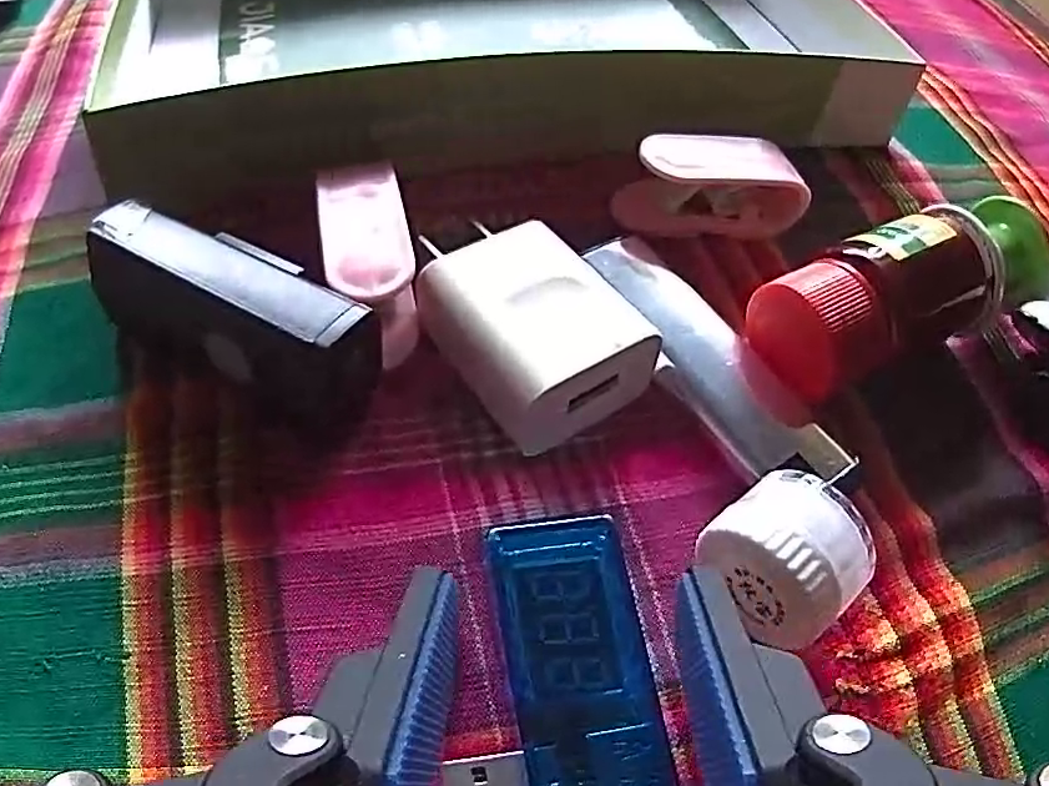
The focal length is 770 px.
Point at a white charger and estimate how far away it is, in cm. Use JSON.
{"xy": [545, 344], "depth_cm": 13.8}
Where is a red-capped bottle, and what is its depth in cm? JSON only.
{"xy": [939, 271], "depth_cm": 15.5}
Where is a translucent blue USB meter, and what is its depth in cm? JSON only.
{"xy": [586, 777], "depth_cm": 10.2}
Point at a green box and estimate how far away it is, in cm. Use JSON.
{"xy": [427, 29], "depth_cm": 23.8}
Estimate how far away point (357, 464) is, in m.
0.141
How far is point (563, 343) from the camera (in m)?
0.139
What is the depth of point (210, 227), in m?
0.171
